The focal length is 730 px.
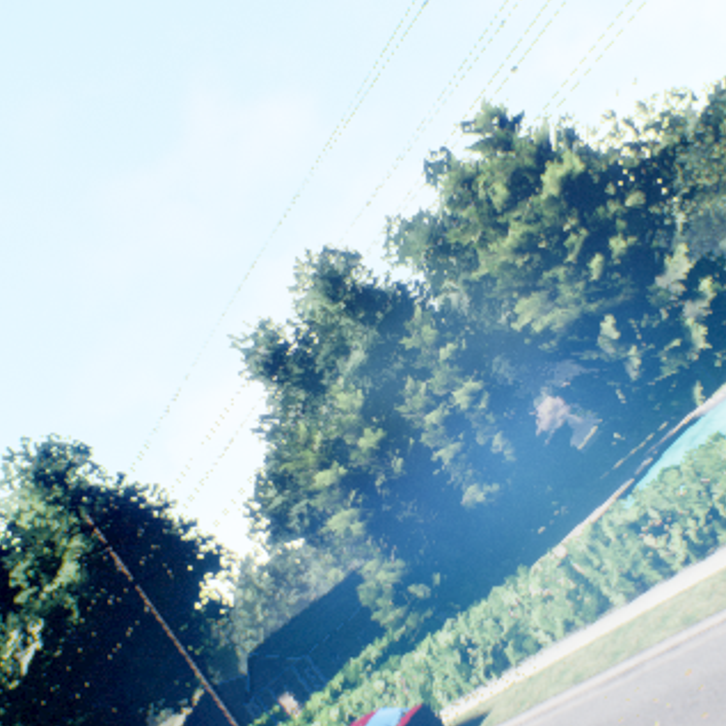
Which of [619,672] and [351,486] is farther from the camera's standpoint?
[351,486]

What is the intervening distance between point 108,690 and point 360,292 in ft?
110

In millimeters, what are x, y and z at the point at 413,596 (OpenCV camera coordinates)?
(2477, 10995, 33446)

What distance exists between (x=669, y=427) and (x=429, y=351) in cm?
1635

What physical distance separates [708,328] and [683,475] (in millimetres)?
36209

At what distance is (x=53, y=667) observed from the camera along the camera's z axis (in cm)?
3887

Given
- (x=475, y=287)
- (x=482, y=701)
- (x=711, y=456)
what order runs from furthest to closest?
(x=475, y=287) > (x=482, y=701) > (x=711, y=456)

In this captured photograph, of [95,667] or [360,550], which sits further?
[95,667]

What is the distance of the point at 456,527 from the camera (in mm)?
36380

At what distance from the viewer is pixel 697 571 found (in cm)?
1319

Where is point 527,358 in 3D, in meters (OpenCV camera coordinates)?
(17.42, -0.26, 74.94)

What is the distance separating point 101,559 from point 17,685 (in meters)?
6.96

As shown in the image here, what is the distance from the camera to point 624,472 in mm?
40835

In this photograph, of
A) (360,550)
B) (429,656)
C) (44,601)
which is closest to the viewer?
(429,656)

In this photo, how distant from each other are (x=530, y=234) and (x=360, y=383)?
15.2m

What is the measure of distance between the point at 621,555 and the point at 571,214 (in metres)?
35.7

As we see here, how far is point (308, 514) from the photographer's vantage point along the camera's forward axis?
57.6 m

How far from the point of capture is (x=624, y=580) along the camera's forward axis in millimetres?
14632

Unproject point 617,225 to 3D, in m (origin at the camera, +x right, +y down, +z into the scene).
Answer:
(16.27, -8.56, 45.73)

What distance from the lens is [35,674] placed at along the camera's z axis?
36.9 meters

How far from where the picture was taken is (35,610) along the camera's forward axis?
129 feet

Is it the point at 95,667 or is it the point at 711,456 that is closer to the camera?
the point at 711,456

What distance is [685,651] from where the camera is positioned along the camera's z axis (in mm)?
10438
